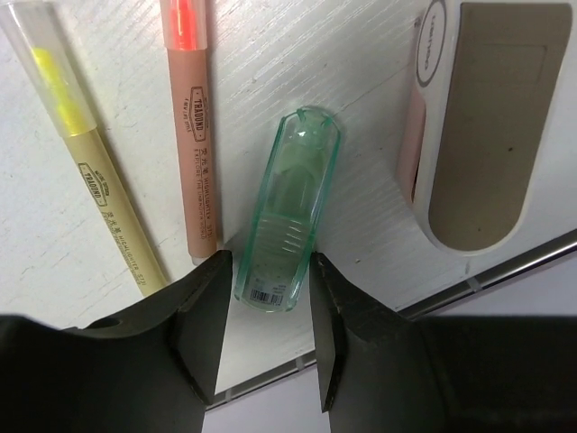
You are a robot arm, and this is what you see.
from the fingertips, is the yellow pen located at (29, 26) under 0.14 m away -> yes
